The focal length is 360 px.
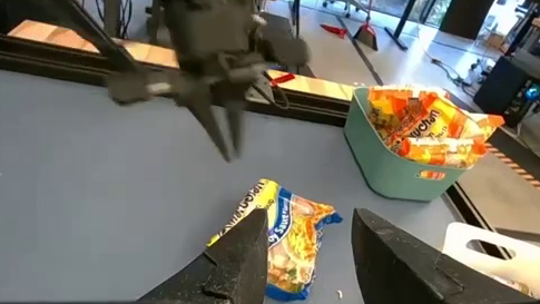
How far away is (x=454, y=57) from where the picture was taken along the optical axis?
14.438 feet

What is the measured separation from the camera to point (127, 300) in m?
0.310

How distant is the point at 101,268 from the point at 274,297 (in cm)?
15.9

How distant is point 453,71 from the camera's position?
13.278ft

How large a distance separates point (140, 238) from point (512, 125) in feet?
12.586

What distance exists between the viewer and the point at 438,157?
1.482 feet

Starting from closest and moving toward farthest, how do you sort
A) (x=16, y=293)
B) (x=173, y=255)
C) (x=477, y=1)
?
(x=16, y=293), (x=173, y=255), (x=477, y=1)

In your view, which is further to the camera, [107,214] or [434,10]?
[434,10]

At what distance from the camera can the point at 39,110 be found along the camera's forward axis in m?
0.482

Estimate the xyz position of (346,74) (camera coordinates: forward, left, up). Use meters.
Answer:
(3.221, -0.680, 0.685)

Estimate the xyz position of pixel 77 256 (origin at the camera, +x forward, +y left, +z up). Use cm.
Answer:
(33.0, 17.4, -9.5)

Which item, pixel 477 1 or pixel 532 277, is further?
pixel 477 1

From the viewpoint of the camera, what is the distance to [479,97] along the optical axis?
354.1 cm

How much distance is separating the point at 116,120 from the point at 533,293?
1.802 feet

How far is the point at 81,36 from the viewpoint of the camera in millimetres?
525

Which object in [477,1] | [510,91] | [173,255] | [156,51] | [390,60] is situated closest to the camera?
[173,255]

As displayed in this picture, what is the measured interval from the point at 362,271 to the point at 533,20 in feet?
13.976

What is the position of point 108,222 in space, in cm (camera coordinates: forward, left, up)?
(36.8, 16.2, -7.1)

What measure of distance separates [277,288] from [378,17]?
4.872 meters

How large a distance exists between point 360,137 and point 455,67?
166.10 inches

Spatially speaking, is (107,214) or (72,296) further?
(107,214)

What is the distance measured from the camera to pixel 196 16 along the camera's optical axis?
0.310 m

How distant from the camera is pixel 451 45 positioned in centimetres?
457.5
